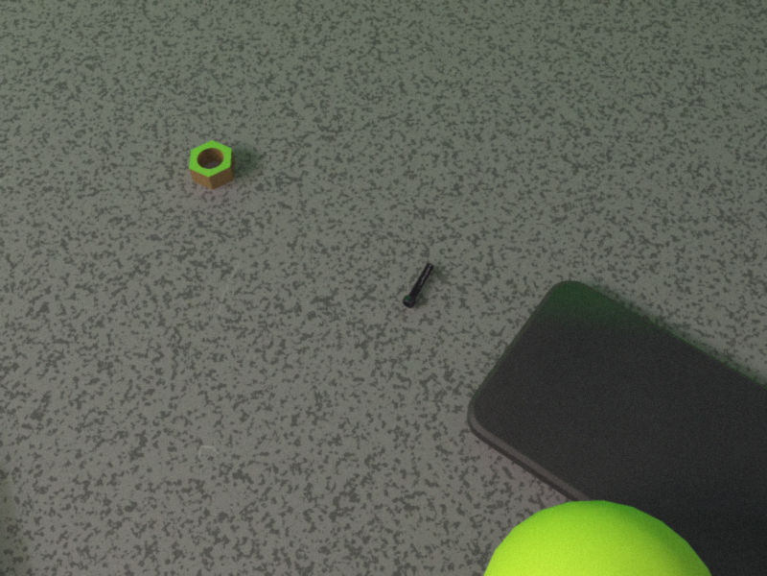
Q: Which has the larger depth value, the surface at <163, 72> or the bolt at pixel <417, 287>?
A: surface at <163, 72>
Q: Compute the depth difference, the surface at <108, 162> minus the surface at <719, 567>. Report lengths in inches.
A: 4
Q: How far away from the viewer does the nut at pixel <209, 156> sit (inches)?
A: 13
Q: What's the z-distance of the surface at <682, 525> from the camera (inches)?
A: 9
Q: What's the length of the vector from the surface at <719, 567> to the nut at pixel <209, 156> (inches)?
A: 9
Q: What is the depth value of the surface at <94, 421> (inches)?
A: 11
